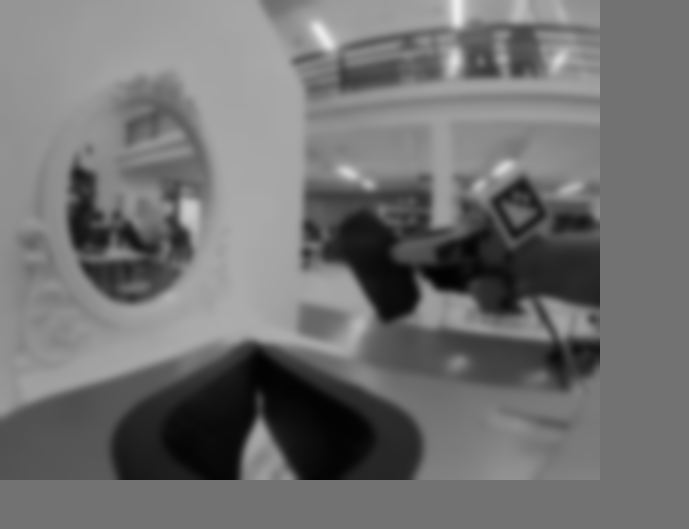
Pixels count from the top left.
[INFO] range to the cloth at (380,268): 34.9 cm
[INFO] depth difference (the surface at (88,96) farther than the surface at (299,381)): 31.5 cm
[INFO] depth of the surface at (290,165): 136.4 cm
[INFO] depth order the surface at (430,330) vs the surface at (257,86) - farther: the surface at (430,330)
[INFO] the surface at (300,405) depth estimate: 8.4 cm
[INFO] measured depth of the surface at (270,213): 118.2 cm
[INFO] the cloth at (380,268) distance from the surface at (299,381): 28.6 cm
